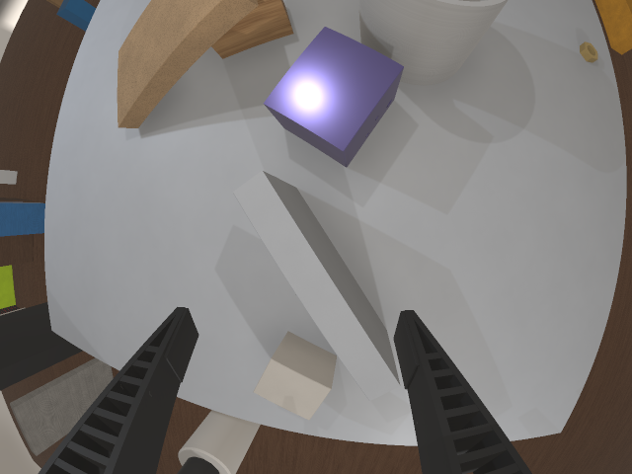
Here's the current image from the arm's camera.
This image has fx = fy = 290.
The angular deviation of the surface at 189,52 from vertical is 0°.
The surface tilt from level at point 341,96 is 0°.
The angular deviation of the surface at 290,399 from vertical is 90°.
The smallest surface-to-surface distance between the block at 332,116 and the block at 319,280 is 43 mm.
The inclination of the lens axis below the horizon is 81°.
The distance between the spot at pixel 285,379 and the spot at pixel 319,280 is 111 mm.
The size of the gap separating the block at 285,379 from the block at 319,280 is 34 mm.
